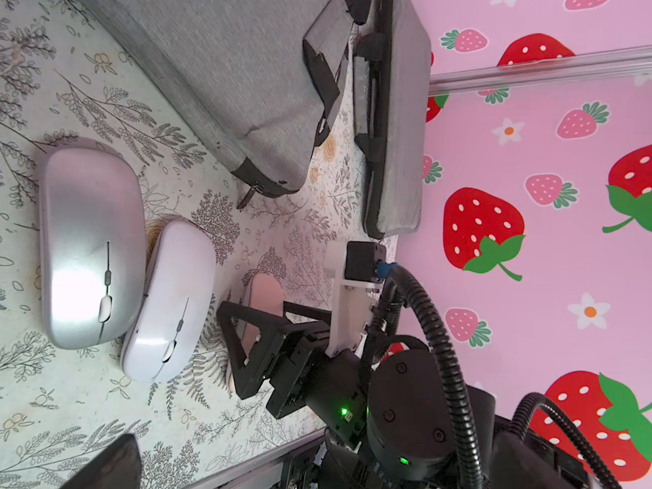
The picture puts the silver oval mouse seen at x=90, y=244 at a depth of 7.7 inches.
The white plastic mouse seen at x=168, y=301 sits 9.7 inches from the camera.
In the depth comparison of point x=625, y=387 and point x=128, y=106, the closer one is point x=128, y=106.
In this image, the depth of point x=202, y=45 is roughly 9.5 inches.
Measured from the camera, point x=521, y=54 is 30.6 inches away.
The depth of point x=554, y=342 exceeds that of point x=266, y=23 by 15.4 inches.
